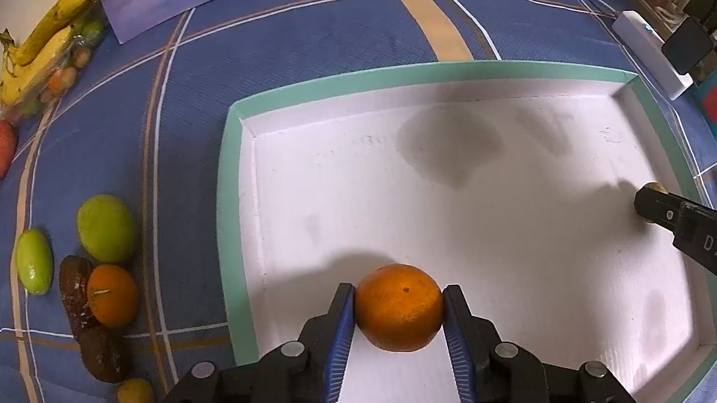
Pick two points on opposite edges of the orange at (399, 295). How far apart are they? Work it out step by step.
Physical span ≈ 3.4 cm
Endpoints: (399, 263), (399, 352)
Apparent span = 352 - 263 = 89 px
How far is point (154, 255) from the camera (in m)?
0.132
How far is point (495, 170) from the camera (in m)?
0.160
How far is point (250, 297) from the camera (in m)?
0.121
